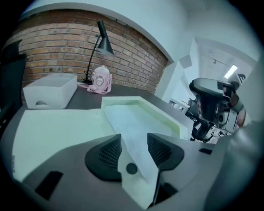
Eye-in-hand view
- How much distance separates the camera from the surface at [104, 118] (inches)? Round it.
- 8 in.
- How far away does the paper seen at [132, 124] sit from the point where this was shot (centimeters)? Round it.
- 23 cm.
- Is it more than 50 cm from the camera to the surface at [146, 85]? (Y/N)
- Y.
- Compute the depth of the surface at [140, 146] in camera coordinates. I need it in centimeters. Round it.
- 16 cm.
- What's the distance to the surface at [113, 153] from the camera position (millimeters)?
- 71 mm.
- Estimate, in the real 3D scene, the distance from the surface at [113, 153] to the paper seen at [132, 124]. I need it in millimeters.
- 163 mm.
